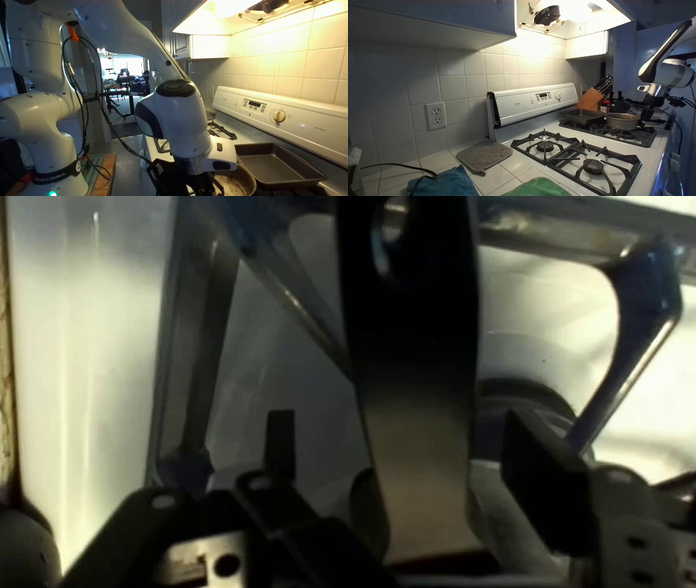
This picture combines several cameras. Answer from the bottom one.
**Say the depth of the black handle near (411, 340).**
It's roughly 11.4 centimeters from the lens.

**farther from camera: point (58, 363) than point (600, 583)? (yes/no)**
yes

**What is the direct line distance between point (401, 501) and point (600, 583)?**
Straight line: 4.6 centimeters.

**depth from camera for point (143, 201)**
Around 15.4 centimeters.

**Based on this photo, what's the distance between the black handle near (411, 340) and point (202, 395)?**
~10.5 centimeters

